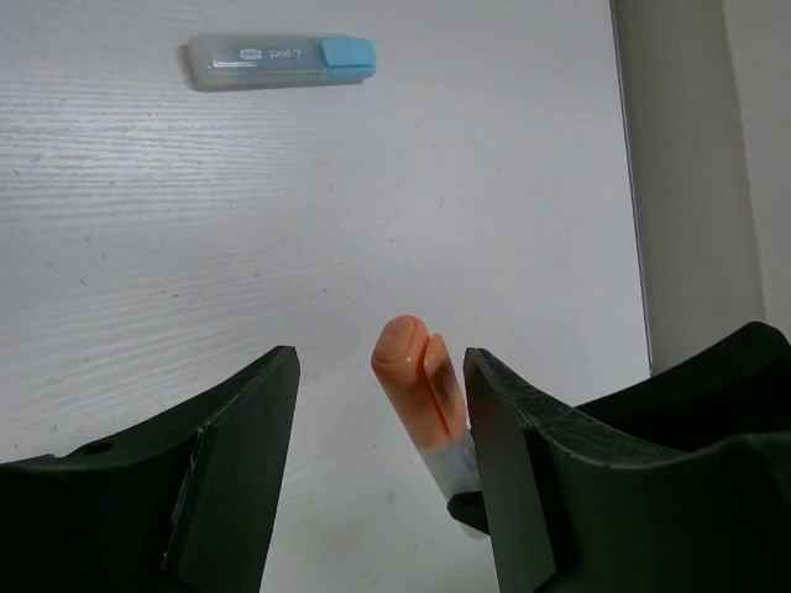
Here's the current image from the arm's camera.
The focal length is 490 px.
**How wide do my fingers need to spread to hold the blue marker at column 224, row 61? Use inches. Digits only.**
1.0

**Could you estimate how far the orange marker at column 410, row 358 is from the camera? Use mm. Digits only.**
135

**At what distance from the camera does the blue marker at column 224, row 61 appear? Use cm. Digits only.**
24.0

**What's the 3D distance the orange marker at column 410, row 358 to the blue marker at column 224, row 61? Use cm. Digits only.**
19.5

